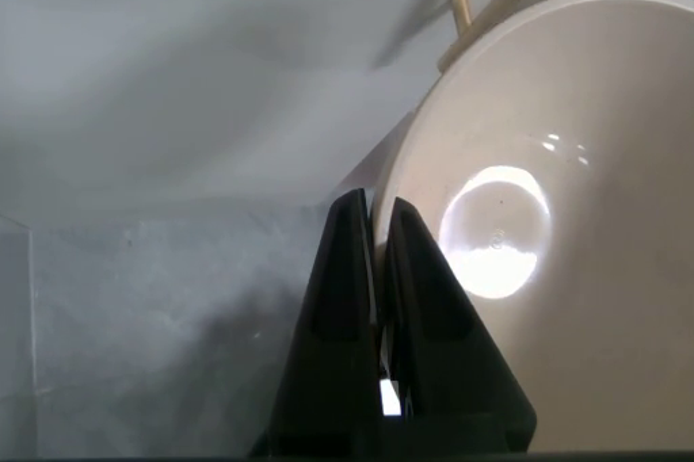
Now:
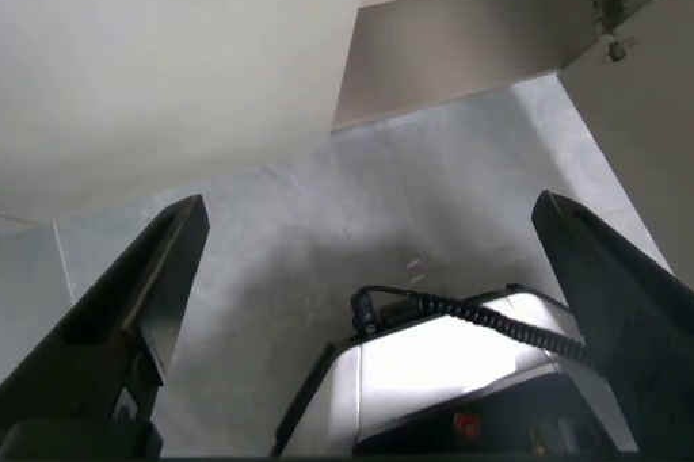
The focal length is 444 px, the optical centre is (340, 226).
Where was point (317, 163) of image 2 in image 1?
[299, 217]
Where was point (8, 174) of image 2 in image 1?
[51, 184]
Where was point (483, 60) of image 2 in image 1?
hidden
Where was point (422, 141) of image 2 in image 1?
hidden
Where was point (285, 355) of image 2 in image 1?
[240, 395]
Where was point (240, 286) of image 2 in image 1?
[208, 321]
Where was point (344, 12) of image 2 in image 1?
[391, 115]
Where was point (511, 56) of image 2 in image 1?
hidden
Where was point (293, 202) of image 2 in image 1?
[271, 249]
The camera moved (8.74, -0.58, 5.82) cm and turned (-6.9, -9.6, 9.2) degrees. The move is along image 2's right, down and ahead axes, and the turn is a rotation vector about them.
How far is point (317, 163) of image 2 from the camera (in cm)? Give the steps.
Match in image 1: (299, 217)
Lens distortion: small
Without the rotation = (299, 217) rotated by (6.9, 9.6, -9.2) degrees = (368, 164)
Parallax in x = 368 - 317 = 51 px
Pixels from centre = 368 - 340 = 28 px
Depth = (focal length · move right - pixels from centre · move ahead) / parallax = (444 · 8.74 - 28 · 5.82) / 51 = (3880.56 - 162.96) / 51 = 3717.6 / 51 = 72.9 cm
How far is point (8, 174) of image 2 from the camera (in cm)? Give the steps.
Match in image 1: (51, 184)
Lens distortion: small
Without the rotation = (51, 184) rotated by (6.9, 9.6, -9.2) degrees = (138, 173)
Parallax in x = 138 - 8 = 130 px
Pixels from centre = 138 - 340 = -202 px
Depth = (focal length · move right - pixels from centre · move ahead) / parallax = (444 · 8.74 - (-202) · 5.82) / 130 = (3880.56 - (-1175.64)) / 130 = 5056.2 / 130 = 38.9 cm
